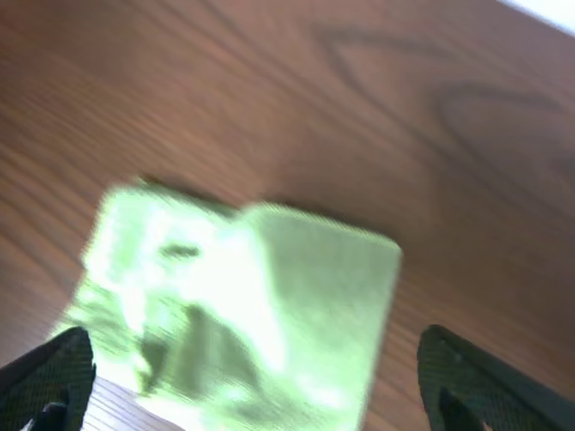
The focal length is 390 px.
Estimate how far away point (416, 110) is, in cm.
27.1
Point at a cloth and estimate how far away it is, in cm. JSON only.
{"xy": [230, 305], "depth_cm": 21.1}
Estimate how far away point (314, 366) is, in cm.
20.7
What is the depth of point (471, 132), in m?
0.270
